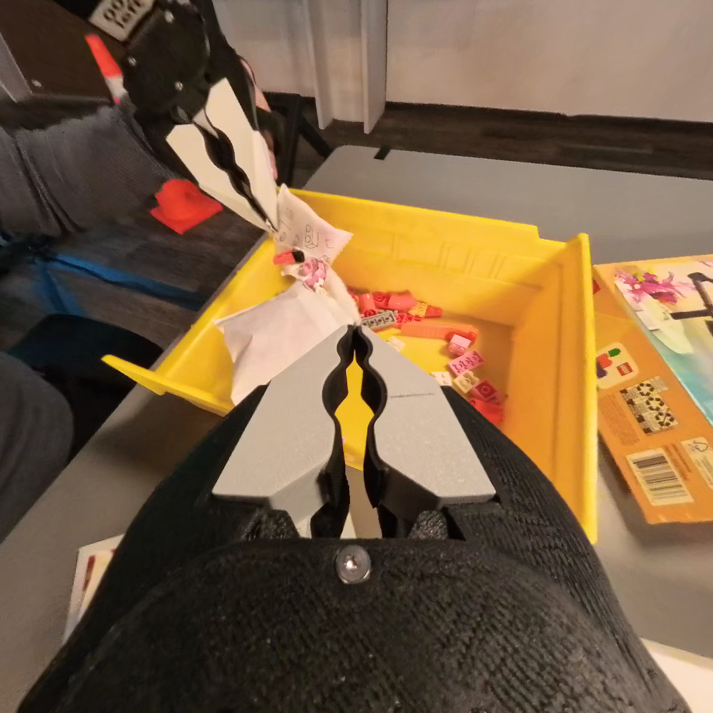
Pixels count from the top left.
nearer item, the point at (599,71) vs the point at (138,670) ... the point at (138,670)
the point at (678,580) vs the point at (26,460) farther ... the point at (26,460)
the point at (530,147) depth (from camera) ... 189 cm
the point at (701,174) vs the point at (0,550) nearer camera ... the point at (0,550)
